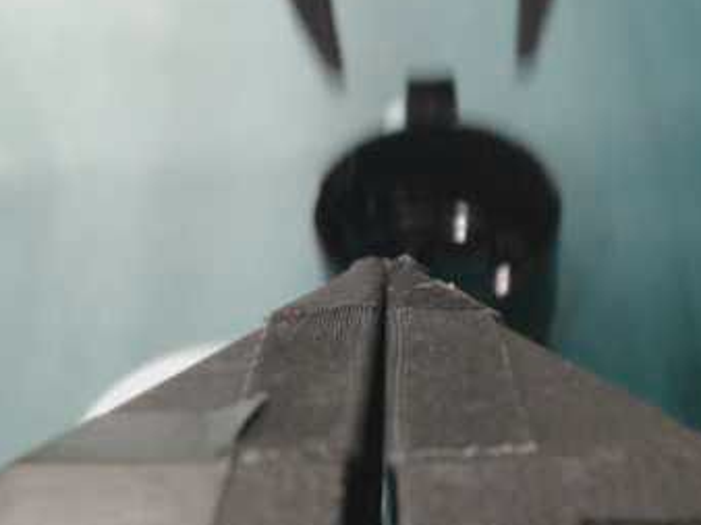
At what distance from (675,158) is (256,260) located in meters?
0.151

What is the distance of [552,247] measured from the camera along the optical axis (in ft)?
1.237

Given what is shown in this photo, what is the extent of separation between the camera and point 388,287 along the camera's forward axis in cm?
14.0

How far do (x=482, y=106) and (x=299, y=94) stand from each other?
6.9 centimetres

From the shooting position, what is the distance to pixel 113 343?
17.43 inches

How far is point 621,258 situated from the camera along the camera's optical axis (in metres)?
0.444

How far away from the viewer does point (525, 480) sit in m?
0.089

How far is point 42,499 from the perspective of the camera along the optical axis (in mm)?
89

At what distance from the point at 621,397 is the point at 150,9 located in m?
0.465

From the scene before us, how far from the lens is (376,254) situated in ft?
1.351

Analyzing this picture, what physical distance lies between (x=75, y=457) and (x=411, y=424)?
0.025 m

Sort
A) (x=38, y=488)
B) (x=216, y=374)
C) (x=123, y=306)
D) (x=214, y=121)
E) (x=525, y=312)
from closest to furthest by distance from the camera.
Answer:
(x=38, y=488), (x=216, y=374), (x=525, y=312), (x=123, y=306), (x=214, y=121)

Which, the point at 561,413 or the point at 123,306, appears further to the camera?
the point at 123,306

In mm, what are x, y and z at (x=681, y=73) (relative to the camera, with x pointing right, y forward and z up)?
(123, 495, 70)

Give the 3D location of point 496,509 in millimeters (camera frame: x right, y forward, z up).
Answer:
(9, 85, -16)

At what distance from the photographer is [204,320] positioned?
1.459 ft

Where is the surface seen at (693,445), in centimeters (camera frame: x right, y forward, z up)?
(2.4, 9.2, -1.3)

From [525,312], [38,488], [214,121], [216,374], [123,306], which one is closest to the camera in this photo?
[38,488]

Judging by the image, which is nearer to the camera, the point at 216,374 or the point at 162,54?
the point at 216,374

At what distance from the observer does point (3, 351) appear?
0.445m

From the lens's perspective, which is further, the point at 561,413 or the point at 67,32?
the point at 67,32

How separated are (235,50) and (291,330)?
0.411m

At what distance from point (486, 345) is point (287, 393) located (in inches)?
0.75
